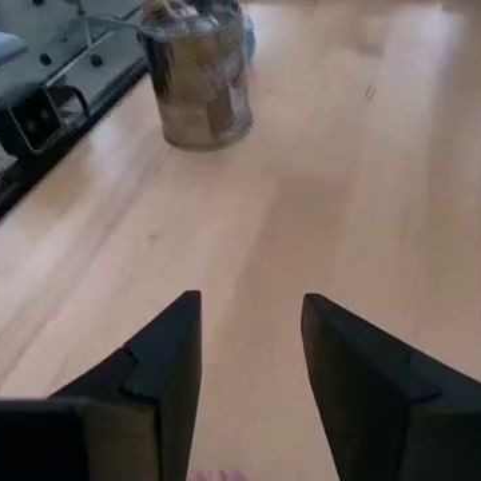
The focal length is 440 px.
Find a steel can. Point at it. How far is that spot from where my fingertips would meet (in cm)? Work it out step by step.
Where the fingertips would meet: pixel (257, 313), depth ≈ 10.9 cm
Steel can: pixel (197, 74), depth ≈ 29.8 cm
Ahead = object depth − fingertip depth = 29.8 − 10.9 = 18.9 cm
Right of the fingertips ≈ -2.3 cm
Down from the fingertips ≈ -13.2 cm
Straight-line distance = √(ahead² + right² + down²) = √(18.9² + (-2.3)² + (-13.2)²) = 23.2 cm
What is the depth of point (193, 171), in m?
0.324
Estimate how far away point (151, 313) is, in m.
0.235
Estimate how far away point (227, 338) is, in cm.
21.8
